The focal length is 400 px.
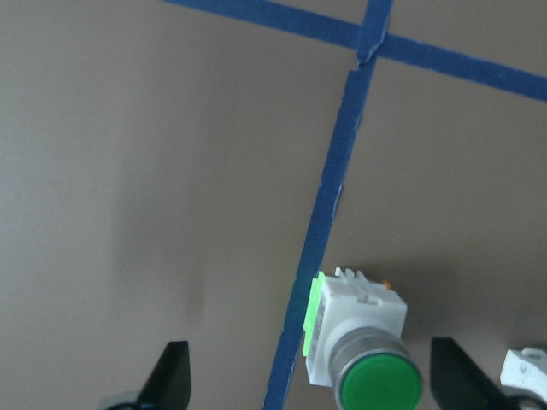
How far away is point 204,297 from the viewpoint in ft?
0.579

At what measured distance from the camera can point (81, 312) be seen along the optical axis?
17.6 cm

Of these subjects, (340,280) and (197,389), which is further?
(197,389)

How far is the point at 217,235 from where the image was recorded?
173 mm

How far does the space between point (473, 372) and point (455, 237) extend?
0.232ft

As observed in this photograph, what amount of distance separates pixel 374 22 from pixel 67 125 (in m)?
0.134

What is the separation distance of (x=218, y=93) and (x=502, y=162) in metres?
0.125

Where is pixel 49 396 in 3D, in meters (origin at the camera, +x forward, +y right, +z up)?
(0.181, -0.106, -0.090)

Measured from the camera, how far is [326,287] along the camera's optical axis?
153mm

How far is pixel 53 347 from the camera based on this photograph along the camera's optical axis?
17.8 centimetres

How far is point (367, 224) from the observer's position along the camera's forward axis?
17.4 cm

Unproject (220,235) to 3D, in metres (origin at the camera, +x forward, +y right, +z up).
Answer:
(0.173, -0.025, -0.014)

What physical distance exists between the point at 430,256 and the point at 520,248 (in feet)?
0.134

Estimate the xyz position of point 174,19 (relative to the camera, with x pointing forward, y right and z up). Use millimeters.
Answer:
(159, -42, 74)

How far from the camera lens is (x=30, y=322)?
0.176 meters

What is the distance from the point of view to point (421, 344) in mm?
182

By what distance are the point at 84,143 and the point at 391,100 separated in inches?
5.12

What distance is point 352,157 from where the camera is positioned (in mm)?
169

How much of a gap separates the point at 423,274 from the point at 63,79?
0.175 metres

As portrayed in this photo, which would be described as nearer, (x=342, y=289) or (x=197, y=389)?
(x=342, y=289)
